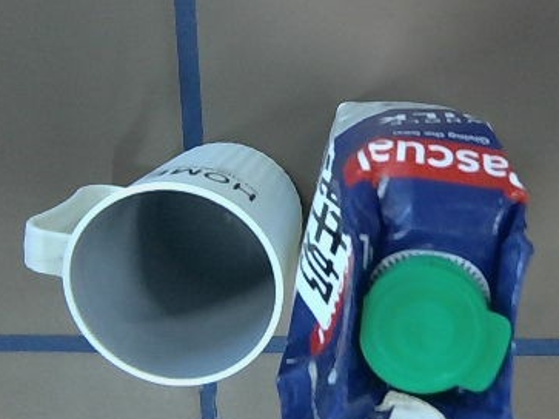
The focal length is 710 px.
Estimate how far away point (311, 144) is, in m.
0.349
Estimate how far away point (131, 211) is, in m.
0.315
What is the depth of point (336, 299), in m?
0.175
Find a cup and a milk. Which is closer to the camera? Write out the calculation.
Cup: at (176, 284), depth ~ 34.6 cm
Milk: at (408, 322), depth ~ 16.5 cm
Comparison: 16.5 < 34.6
Closer: milk
